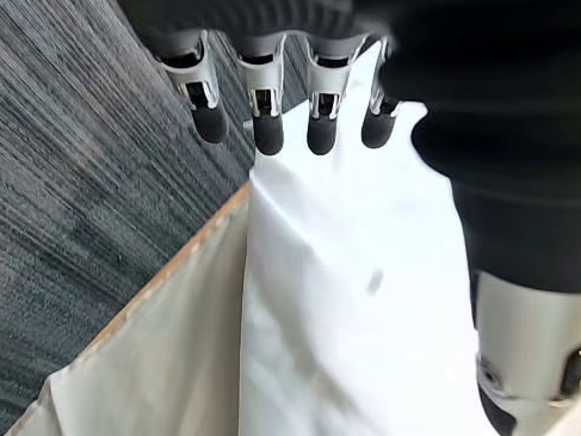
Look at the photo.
<question>Depth reading at the surface at (321, 142)?
1: 357 mm 2: 179 mm</question>
<answer>2</answer>
<question>Looking at this photo, what's the depth of the surface at (160, 158)?
1: 1076 mm 2: 368 mm 3: 629 mm</question>
<answer>3</answer>
<question>Taking the surface at (14, 155) as the closer one, how much farther is the surface at (165, 179)?
1: 134 mm 2: 74 mm</question>
<answer>1</answer>
<question>Range to the surface at (50, 208)?
1: 541 mm 2: 929 mm</question>
<answer>1</answer>
<question>Estimate depth: the surface at (119, 157).
1: 1083 mm 2: 586 mm 3: 2000 mm</question>
<answer>2</answer>
<question>How far into the scene is the surface at (177, 57), counting from the camera?
1: 206 mm 2: 75 mm 3: 46 mm 4: 125 mm</question>
<answer>4</answer>
